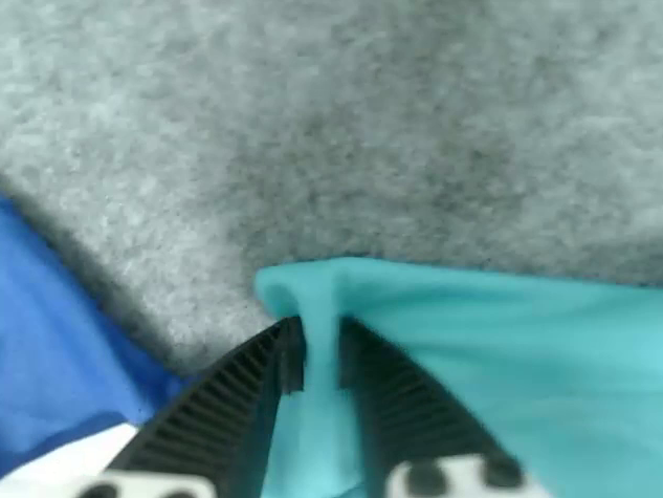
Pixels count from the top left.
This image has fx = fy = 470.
Relative to the camera, the tabletop near (x=416, y=125) sits at a depth of 11.6 centimeters.
The 3D distance between the teal shirt near (x=520, y=353) and the tabletop near (x=416, y=125) comes to 6.2 centimeters.
The scene depth at the teal shirt near (x=520, y=353) is 11.8 centimeters.
The estimated depth of the spot at (x=215, y=105) from the camera is 11.7 centimeters.
The estimated depth of the spot at (x=40, y=50) from the camera is 11.5 centimeters.
The depth of the spot at (x=638, y=16) is 10.8 centimeters.
